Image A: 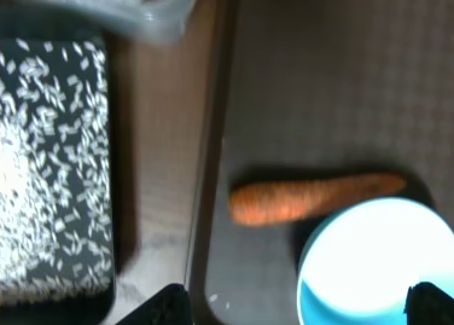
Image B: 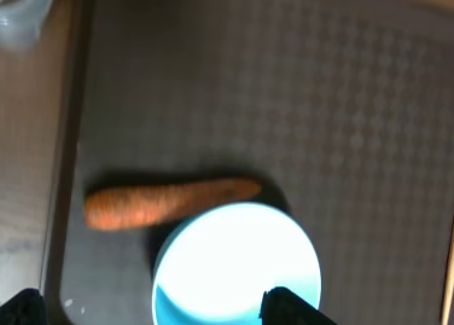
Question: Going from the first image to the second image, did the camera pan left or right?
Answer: Right.

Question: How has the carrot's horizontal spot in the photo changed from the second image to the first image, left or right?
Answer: Right.

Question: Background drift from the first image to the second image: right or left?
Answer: Left.

